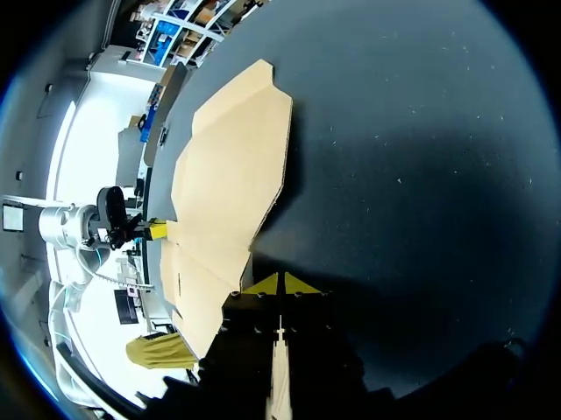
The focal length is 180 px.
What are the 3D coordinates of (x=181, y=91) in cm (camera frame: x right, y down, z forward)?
(-36.2, -42.9, 49.0)

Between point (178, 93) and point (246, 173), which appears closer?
point (246, 173)

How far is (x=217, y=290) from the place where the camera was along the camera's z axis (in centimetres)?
16.2

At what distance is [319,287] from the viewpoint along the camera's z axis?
0.091 m

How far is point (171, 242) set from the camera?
279 millimetres

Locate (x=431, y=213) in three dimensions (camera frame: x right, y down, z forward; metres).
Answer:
(0.061, 0.001, 0.057)

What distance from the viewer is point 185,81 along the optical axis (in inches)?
62.45

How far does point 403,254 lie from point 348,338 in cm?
5.2

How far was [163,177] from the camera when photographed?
1.343 feet

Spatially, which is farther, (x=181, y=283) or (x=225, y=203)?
(x=181, y=283)

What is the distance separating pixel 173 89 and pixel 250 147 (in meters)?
2.181

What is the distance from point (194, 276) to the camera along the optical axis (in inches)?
8.09

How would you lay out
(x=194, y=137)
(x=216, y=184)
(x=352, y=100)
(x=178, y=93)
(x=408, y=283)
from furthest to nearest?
(x=178, y=93) → (x=194, y=137) → (x=216, y=184) → (x=352, y=100) → (x=408, y=283)

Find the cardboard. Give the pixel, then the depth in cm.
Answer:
(232, 175), 15.2 cm

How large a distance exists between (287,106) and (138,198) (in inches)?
59.63

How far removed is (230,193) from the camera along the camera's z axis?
151 mm

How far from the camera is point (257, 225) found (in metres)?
0.124

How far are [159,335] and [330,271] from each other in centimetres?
253.3
